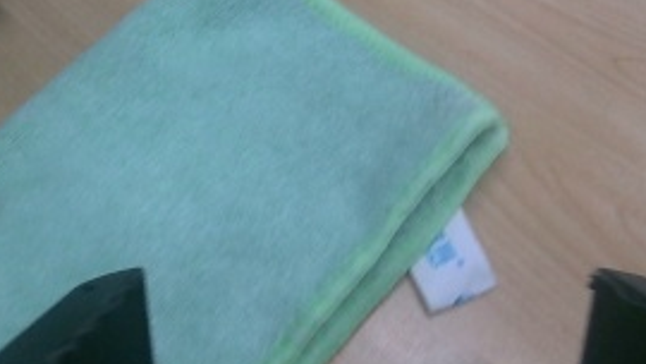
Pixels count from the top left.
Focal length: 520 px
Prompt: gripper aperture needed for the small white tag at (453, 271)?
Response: Approximately 0.021m

